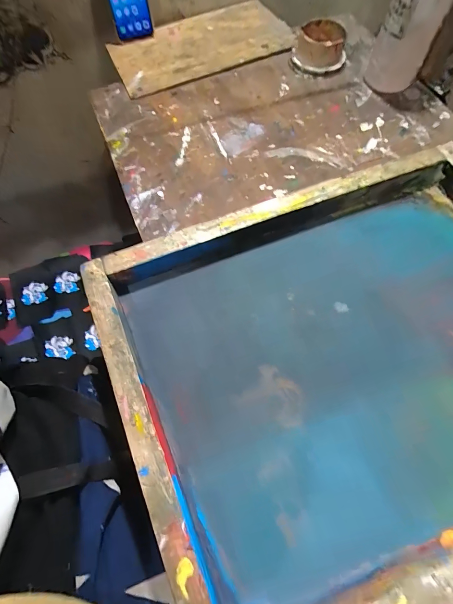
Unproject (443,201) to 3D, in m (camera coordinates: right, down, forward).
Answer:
(0.321, -0.147, 0.507)

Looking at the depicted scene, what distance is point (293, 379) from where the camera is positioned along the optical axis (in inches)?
14.91

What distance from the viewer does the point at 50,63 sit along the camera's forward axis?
2.373ft

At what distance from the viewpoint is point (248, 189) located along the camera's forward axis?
51.7cm

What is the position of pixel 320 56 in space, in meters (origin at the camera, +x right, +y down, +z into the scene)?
(0.166, -0.441, 0.626)

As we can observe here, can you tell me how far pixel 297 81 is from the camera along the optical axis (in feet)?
2.06

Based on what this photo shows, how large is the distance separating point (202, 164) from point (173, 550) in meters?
0.52

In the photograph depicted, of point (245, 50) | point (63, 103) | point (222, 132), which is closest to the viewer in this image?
point (222, 132)

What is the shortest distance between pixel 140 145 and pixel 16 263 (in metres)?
0.81

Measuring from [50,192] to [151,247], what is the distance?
76.9cm

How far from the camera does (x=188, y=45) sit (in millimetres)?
688

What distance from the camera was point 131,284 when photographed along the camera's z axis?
0.43 metres

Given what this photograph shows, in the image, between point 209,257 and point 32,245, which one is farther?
point 32,245

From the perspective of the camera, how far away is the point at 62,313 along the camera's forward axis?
1.09 metres

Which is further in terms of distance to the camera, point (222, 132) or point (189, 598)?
point (222, 132)

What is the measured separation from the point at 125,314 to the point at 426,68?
0.68m

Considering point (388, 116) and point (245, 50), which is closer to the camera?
point (388, 116)

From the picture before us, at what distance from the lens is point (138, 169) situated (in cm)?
52.7

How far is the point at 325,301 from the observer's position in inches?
16.65

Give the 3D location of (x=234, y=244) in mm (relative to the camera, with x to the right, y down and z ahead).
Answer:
(10, -76, 444)

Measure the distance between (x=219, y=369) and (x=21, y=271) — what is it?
1.07 meters

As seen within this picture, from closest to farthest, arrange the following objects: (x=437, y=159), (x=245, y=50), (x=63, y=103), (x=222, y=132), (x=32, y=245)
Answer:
(x=437, y=159)
(x=222, y=132)
(x=245, y=50)
(x=63, y=103)
(x=32, y=245)

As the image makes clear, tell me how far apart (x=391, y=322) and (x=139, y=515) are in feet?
1.36
